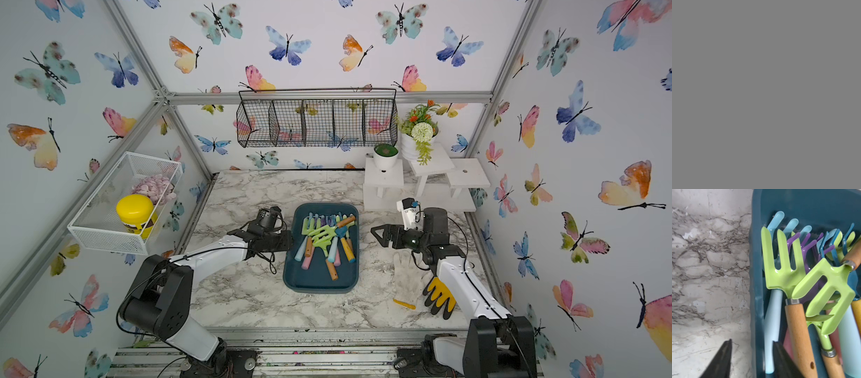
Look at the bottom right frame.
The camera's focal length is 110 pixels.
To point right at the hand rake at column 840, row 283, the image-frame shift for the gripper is up.
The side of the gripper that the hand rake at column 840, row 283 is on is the right.
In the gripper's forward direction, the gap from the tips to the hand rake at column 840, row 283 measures 6.0 centimetres.
